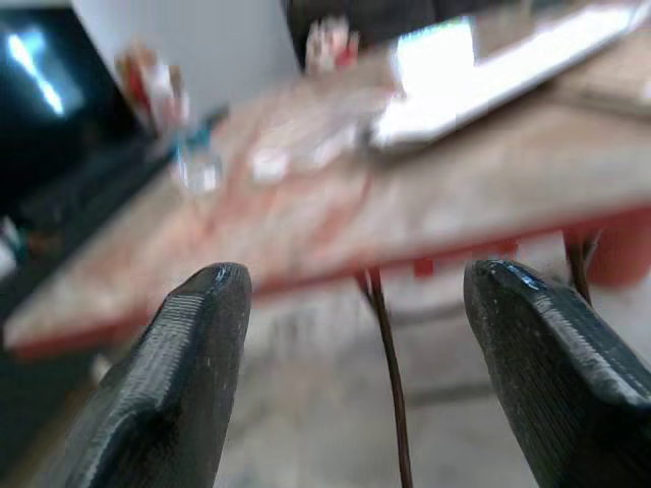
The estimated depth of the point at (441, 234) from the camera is 0.265m.
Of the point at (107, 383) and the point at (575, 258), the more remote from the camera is the point at (575, 258).
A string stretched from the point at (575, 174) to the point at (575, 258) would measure 0.472m.
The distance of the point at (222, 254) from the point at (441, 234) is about 0.182m.
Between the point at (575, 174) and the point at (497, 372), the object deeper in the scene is the point at (575, 174).
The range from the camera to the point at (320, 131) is 0.540m.
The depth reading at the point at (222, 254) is 0.346m.
